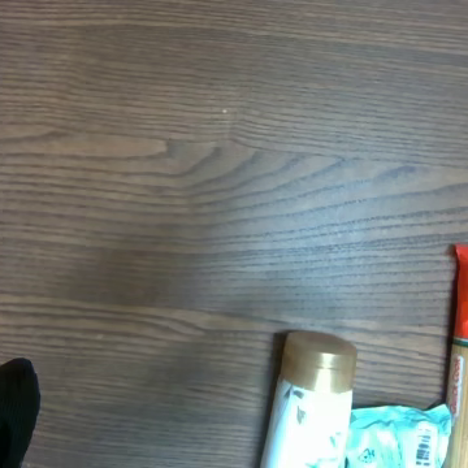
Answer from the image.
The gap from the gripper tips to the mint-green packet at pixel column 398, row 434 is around 0.233 m.
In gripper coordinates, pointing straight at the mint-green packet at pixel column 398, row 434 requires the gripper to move down.
